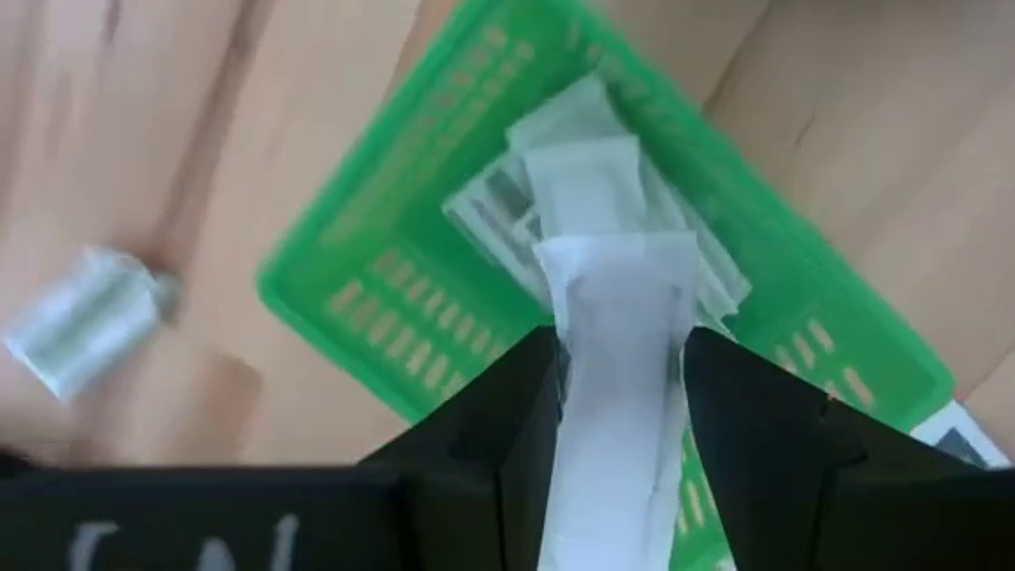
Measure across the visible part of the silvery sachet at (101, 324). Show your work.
Physical size: about 3.7 cm
Edges: (61, 282), (131, 355)
Apparent size = sqrt((131 - 61)^2 + (355 - 282)^2) = 101 px
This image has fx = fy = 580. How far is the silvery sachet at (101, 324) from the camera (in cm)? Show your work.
Depth = focal length * physical size / apparent size = 580 * 3.7 / 101 = 21.2 cm
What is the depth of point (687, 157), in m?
0.178
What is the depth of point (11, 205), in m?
0.212
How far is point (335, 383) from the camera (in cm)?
22.9
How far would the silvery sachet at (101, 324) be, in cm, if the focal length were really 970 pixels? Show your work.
Depth = focal length * physical size / apparent size = 970 * 3.7 / 101 = 35.5 cm
